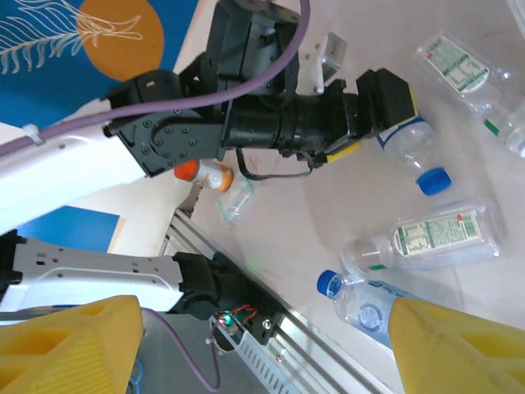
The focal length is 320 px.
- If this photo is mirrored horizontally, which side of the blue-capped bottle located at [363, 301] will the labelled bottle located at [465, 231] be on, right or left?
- Left
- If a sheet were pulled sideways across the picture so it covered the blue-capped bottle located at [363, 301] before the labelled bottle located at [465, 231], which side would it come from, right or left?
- Left
